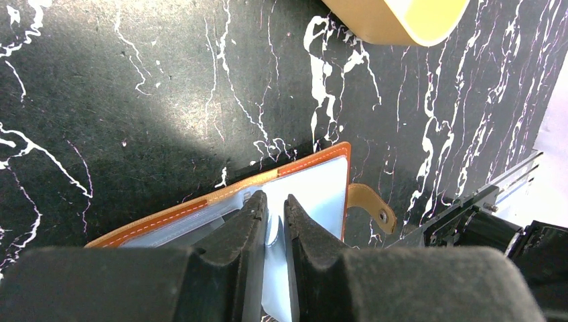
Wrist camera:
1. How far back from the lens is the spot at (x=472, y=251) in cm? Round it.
Looks like 3 centimeters.
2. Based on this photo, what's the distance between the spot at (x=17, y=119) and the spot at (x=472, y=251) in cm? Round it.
It comes to 14 centimeters.
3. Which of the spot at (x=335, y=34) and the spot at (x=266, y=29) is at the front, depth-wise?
Going with the spot at (x=266, y=29).
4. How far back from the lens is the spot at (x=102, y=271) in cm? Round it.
The depth is 3 centimeters.
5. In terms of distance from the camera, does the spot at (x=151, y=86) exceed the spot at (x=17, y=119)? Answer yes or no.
yes
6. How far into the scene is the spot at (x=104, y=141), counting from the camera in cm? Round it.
12 centimeters from the camera.
